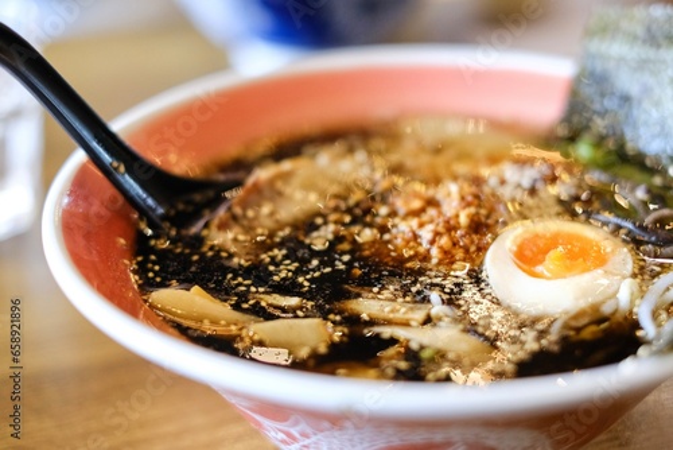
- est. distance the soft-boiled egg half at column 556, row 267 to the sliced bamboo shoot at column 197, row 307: 11.5 cm
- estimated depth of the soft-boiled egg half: 34.2 cm
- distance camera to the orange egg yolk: 34.6 cm
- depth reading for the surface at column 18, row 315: 39.2 cm
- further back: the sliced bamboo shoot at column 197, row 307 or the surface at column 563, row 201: the surface at column 563, row 201
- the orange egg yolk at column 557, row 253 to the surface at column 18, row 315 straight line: 19.5 cm
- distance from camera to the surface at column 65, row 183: 34.7 cm
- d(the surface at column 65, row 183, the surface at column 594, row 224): 17.9 cm
